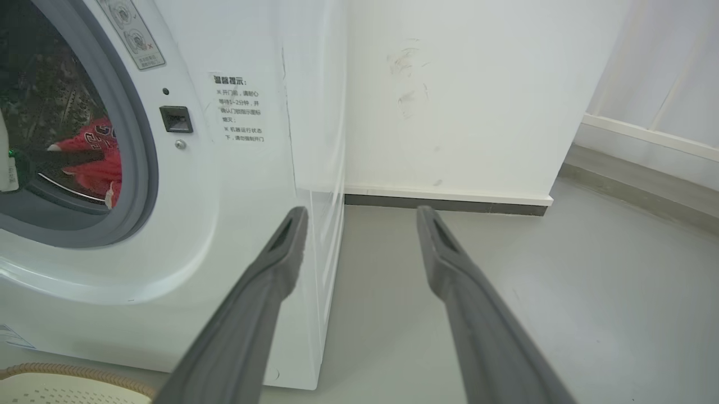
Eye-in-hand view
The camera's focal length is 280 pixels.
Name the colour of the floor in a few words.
Plain grey
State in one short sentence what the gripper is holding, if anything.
The gripper is open and isn't holding anything.
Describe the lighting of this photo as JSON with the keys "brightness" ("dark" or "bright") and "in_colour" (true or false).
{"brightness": "bright", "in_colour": true}
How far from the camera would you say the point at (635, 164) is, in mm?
1202 mm
